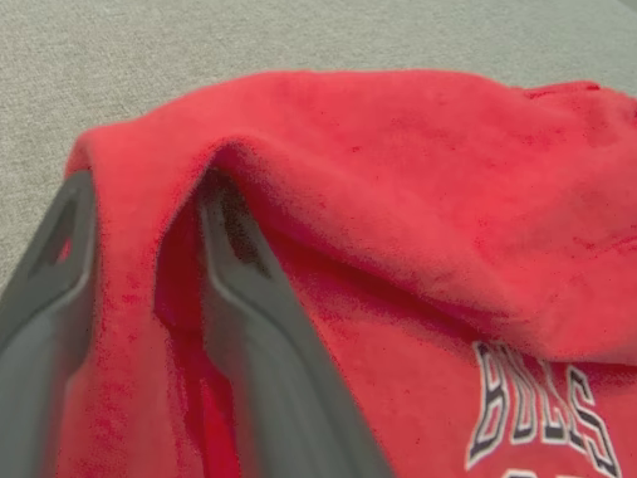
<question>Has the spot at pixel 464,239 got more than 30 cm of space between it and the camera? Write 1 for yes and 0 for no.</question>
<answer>0</answer>
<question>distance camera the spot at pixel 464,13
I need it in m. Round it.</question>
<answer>0.37 m.</answer>
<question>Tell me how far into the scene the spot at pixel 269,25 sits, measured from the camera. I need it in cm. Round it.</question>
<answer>29 cm.</answer>
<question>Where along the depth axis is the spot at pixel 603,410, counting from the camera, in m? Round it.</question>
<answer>0.17 m.</answer>
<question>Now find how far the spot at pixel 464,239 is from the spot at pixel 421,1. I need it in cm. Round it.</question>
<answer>26 cm.</answer>
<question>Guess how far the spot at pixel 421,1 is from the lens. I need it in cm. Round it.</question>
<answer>36 cm.</answer>
